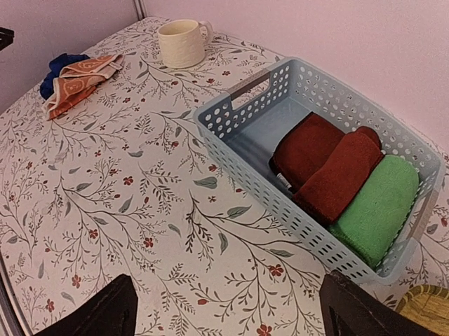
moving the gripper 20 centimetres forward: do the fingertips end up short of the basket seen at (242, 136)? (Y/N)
Y.
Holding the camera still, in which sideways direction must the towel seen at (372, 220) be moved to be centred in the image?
left
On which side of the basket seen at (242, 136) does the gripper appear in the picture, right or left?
left
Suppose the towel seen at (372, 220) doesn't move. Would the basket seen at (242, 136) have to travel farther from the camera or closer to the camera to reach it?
closer
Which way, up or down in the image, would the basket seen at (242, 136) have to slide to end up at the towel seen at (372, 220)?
down
